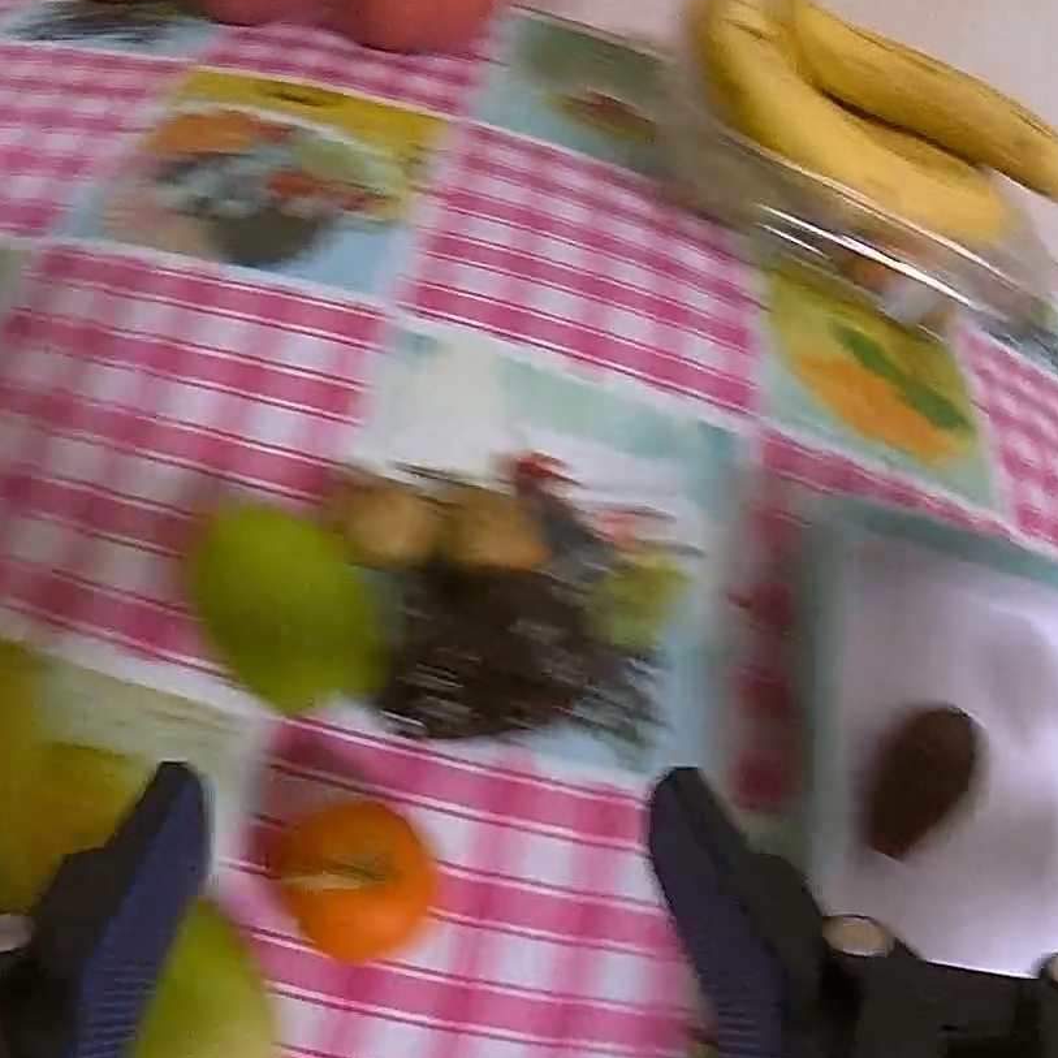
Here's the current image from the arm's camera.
To reach the orange seen at (358, 875), the checked cloth seen at (173, 374) would have to move horizontally in the image, toward the right.
toward the pear, the camera-relative depth direction for the checked cloth seen at (173, 374): closer
To reach the horizontal middle of the picture, the green apple must slide right.
Judged by distance to the camera, the orange seen at (358, 875) versus the checked cloth seen at (173, 374) is closer.
